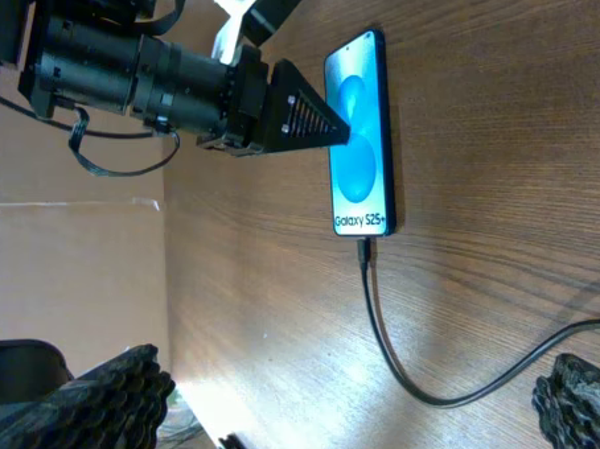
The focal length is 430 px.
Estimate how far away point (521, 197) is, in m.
0.243
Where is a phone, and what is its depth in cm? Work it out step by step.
Location: (354, 64)
Opposite edges: (353, 38), (365, 236)
Size in the image = √((365 − 353)² + (236 − 38)²) = 198 px
True size ≈ 15.8 cm
Depth = focal length × true size ÷ size in the image = 430 × 15.8 ÷ 198 = 34.3 cm
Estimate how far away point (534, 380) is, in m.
0.241
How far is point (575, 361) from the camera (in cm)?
8.6
